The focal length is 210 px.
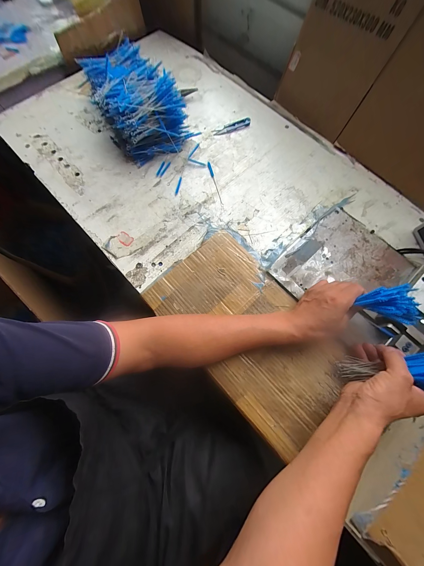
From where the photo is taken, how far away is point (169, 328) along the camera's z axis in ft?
1.08

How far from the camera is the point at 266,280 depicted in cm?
42.9

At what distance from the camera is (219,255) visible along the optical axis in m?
0.45

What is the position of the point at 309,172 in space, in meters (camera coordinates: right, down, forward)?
(0.238, -0.270, 0.522)

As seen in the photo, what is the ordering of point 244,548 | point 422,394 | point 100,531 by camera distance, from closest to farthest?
1. point 100,531
2. point 244,548
3. point 422,394

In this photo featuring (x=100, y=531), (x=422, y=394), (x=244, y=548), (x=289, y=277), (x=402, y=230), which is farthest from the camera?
(x=402, y=230)

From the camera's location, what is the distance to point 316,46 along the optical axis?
0.51 meters

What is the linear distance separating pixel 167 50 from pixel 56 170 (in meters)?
0.48

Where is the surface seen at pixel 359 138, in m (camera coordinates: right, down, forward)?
(0.356, -0.350, 0.518)

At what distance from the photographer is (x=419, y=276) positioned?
0.39 meters

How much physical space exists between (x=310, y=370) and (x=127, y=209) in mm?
494

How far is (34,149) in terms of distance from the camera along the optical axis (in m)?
0.54

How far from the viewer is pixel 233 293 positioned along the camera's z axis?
42.1 centimetres

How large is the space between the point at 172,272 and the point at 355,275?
367 millimetres

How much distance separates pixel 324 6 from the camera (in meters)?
0.46

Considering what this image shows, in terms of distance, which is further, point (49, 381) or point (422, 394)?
point (422, 394)

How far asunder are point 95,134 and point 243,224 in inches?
18.09

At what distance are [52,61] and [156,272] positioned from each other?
2.373ft

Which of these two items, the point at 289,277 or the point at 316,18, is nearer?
the point at 289,277

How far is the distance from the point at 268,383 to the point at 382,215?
451 mm

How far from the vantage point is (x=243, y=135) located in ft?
1.84

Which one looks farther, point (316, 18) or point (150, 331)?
point (316, 18)

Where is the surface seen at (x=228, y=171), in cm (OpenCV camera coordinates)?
(4.0, -27.0, 52.0)
